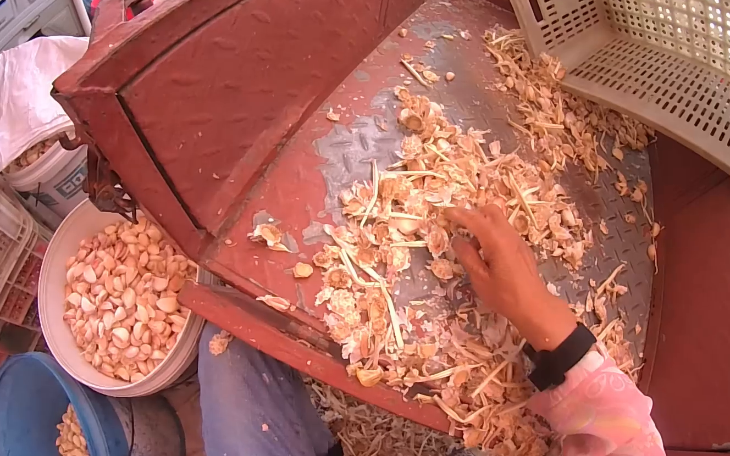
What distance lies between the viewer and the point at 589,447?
19.5 centimetres

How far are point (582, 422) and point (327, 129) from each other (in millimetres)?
426

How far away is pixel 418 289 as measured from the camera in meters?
0.356

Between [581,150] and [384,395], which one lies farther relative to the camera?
[581,150]

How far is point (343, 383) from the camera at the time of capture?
11.84 inches

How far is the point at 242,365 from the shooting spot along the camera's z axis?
34.8cm

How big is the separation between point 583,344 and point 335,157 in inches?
13.26

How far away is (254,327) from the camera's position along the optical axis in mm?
301

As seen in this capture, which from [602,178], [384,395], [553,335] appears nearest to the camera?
[553,335]

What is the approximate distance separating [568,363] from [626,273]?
310 mm

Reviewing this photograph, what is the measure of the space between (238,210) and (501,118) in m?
0.421

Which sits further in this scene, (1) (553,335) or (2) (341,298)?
(2) (341,298)

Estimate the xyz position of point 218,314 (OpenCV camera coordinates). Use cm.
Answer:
(-14.1, 8.2, 29.6)

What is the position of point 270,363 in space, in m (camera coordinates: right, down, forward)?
(-0.115, 0.163, 0.376)

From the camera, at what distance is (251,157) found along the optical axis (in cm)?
33.0

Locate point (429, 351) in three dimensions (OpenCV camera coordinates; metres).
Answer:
(0.065, 0.122, 0.318)

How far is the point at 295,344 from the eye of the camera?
0.304m

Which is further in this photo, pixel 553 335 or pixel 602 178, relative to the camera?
pixel 602 178

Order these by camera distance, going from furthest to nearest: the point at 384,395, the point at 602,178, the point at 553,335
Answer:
the point at 602,178 → the point at 384,395 → the point at 553,335

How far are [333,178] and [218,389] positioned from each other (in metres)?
0.282

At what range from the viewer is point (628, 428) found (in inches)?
6.75

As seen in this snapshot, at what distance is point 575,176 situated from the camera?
1.573ft

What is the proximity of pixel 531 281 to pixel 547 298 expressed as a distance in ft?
0.075
